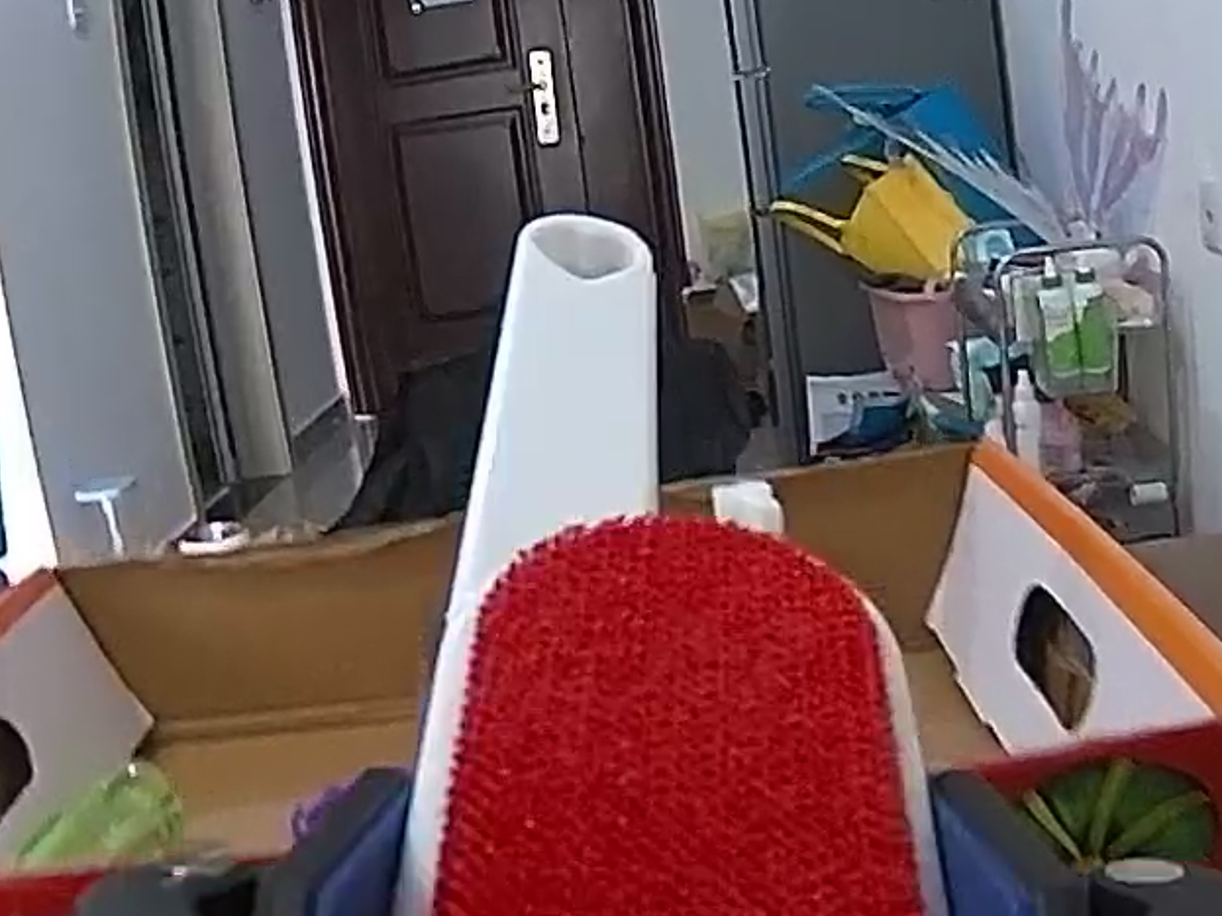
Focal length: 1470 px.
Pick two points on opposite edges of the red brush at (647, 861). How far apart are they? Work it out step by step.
Real size ≈ 4.0 cm
Endpoints: (438, 861), (920, 861)
Size in pixels = 920 - 438 = 482 px
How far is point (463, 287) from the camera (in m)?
4.78
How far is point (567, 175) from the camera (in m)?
4.69
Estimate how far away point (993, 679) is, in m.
0.43
